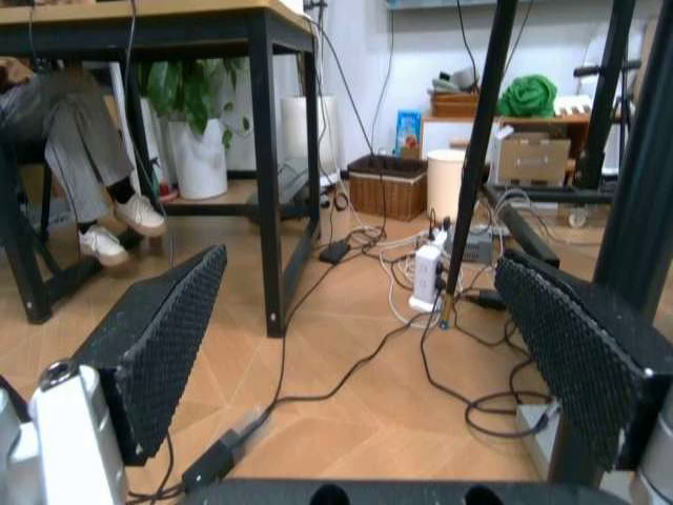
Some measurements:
How far do you reckon point (320, 351) is from point (235, 265)?
a) 19 cm b) 35 cm c) 66 cm
c) 66 cm
How far do you reckon point (457, 334) is from point (62, 138)?
a) 671 cm b) 315 cm c) 69 cm d) 148 cm
d) 148 cm
How far do you reckon point (545, 193) is from point (127, 198)?
a) 199 cm b) 807 cm c) 401 cm d) 1622 cm
a) 199 cm
What's the range from the camera to point (62, 138)?
a) 36 cm b) 20 cm c) 67 cm d) 122 cm
d) 122 cm
Which has more distance from the camera: point (235, 265) or point (60, 231)?
a) point (60, 231) b) point (235, 265)
a) point (60, 231)
70 cm — is point (457, 334) closer than that to the camera?
a) Yes b) No
b) No
